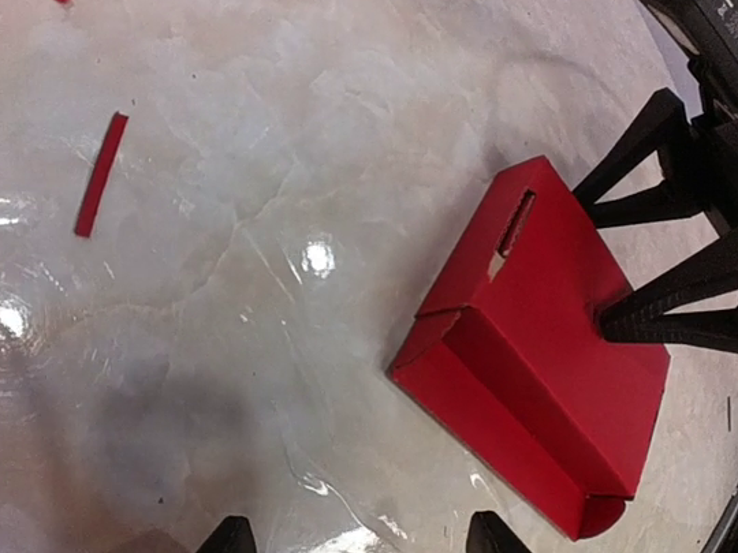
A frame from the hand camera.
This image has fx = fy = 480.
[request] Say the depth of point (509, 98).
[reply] 21.7 cm
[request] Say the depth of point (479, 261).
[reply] 15.1 cm
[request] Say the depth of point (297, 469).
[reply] 12.3 cm
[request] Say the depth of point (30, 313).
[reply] 9.4 cm
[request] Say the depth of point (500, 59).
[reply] 22.2 cm
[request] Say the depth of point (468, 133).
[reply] 19.2 cm
